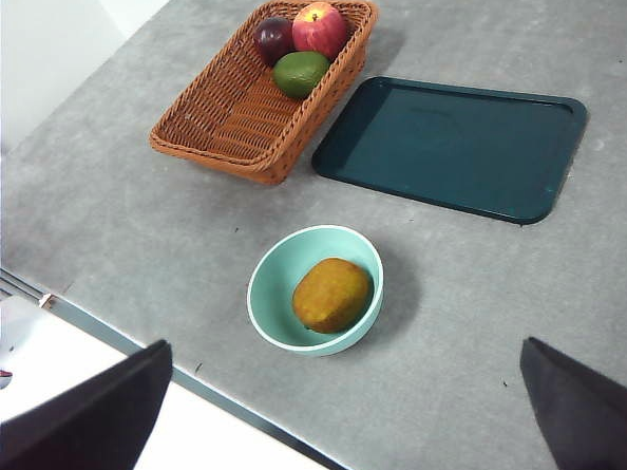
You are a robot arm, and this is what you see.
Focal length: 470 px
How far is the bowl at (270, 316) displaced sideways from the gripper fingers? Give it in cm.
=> left by 6.7
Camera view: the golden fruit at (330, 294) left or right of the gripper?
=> left
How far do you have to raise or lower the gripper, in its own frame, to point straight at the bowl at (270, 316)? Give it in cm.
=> down by 14.2
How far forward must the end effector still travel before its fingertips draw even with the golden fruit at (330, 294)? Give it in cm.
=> 25.5
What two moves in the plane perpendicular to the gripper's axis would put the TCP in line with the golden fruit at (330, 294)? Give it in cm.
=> left by 1.3, down by 11.7
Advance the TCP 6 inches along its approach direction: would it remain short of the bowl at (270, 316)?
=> yes
